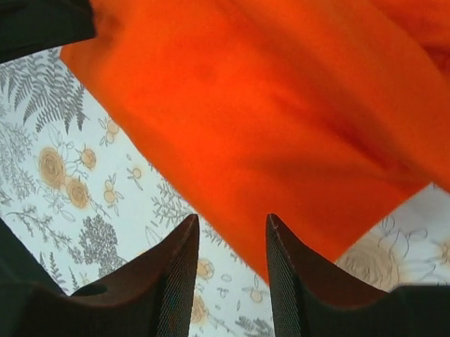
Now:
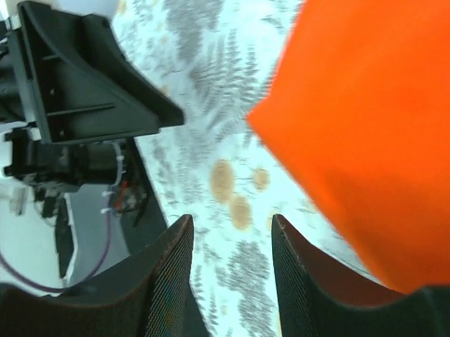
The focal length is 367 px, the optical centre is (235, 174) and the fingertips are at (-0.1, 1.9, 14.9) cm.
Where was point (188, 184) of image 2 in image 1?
[17, 179]
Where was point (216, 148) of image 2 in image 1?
[37, 138]
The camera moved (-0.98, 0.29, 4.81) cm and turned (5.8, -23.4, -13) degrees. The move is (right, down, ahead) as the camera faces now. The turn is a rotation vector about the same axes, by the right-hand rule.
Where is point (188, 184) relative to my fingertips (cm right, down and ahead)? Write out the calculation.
In image 1: (17, 179)
Lens distortion: small
With the camera's turn undone = (17, 179) rotated by (-5.8, 23.4, 13) degrees = (187, 186)
Parallax in y = 186 - 184 = 2 px, too small to triangulate
Estimated depth ≈ 39.3 cm
Right of the camera = (x - centre x) × depth / focal length = (188 - 235) × 39.3 / 367 = -5.0 cm
Down from the camera = (y - centre y) × depth / focal length = (184 - 174) × 39.3 / 367 = 1.1 cm
Offset = (right, down, depth) - fingertips = (-5.0, 1.1, 39.3) - (-0.1, 1.9, 14.9) = (-4.9, -0.8, 24.4) cm
Would the fingertips close on that exact spot? no
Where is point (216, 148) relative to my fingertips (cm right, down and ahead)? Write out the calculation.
In image 1: (37, 138)
Lens distortion: small
With the camera's turn undone = (37, 138) rotated by (-5.8, 23.4, 13) degrees = (210, 155)
Parallax in y = 155 - 148 = 7 px, too small to triangulate
Estimated depth ≈ 35.0 cm
Right of the camera = (x - centre x) × depth / focal length = (216 - 235) × 35.0 / 367 = -1.8 cm
Down from the camera = (y - centre y) × depth / focal length = (148 - 174) × 35.0 / 367 = -2.5 cm
Offset = (right, down, depth) - fingertips = (-1.8, -2.5, 35.0) - (-0.1, 1.9, 14.9) = (-1.7, -4.4, 20.1) cm
Would the fingertips close on that exact spot? no
